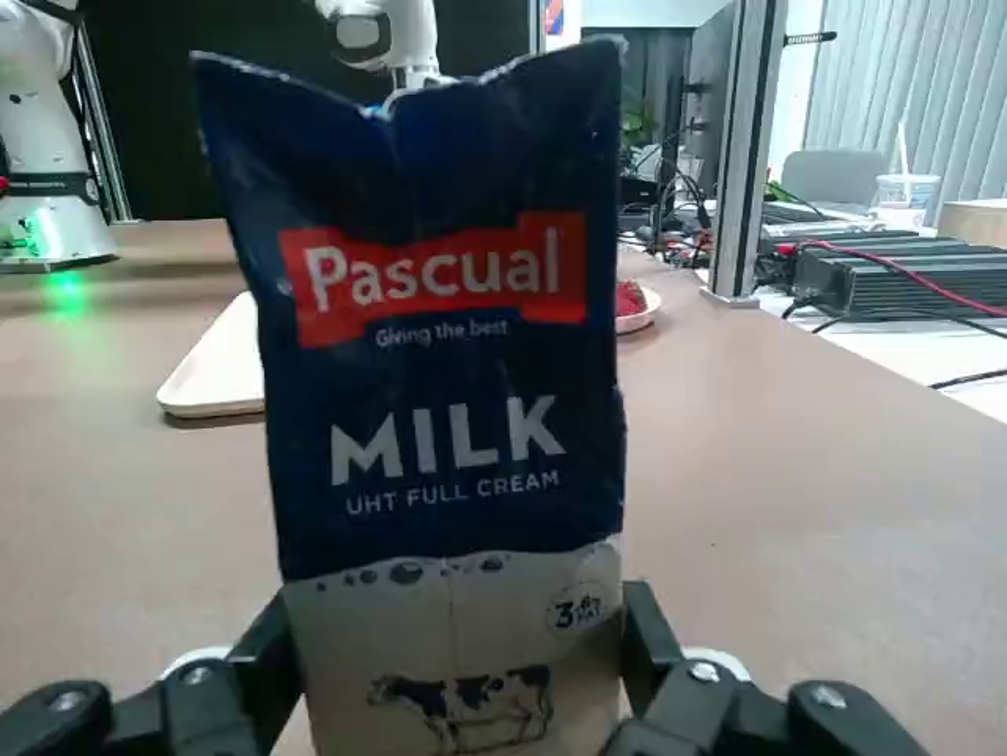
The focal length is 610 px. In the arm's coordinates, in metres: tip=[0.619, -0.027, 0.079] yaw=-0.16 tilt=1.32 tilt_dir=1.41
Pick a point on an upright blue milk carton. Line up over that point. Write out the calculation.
Upright blue milk carton: at (450, 394)
Going straight down, the gripper lands: below the image
Offset right in the image ≈ -0.001 m
Offset up in the image ≈ -0.026 m (as if seen from straight overhead; perspective puts the point's pixel above the landing spot)
Image right, in the arm's axes = (cos(yaw), sin(yaw)) = (cos(-0.16), sin(-0.16)) = (0.987, -0.159)
Image up, in the arm's axes = (-sin(yaw), cos(yaw)) = (0.159, 0.987)
Move = offset right · image right + offset up · image up = -0.001 · (0.987, -0.159) + (-0.026) · (0.159, 0.987) = (-0.005, -0.026) m
Goal = tip + move = (0.619, -0.027) + (-0.005, -0.026) = (0.614, -0.053) m
Distance to move = √((-0.005)² + (-0.026)²) = 0.026 m
Lined up before moving (within 0.02 m)? 0.026 ≥ 0.02, so no
